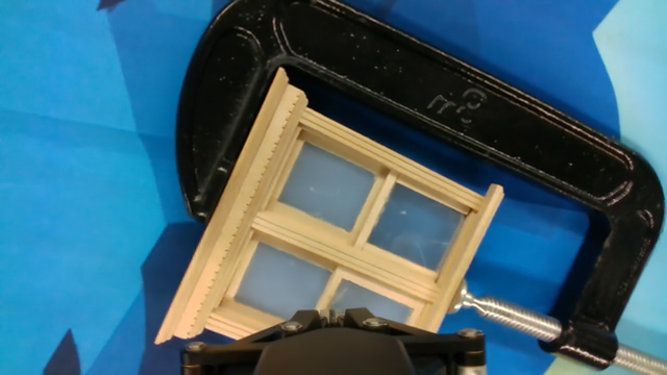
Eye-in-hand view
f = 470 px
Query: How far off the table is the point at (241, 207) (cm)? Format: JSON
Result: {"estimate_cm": 1.9}
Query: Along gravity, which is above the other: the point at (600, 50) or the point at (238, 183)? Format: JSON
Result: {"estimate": "point at (238, 183)"}
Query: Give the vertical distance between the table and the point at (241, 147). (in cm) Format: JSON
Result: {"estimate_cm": 2.0}
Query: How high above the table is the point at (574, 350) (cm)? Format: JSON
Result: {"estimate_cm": 2.1}
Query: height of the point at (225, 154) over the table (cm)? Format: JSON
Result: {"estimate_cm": 1.9}
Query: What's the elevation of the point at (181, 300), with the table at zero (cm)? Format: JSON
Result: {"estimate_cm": 2.0}
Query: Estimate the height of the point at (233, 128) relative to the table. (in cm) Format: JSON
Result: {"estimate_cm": 1.6}
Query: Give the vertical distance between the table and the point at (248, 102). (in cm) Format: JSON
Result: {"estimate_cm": 1.5}
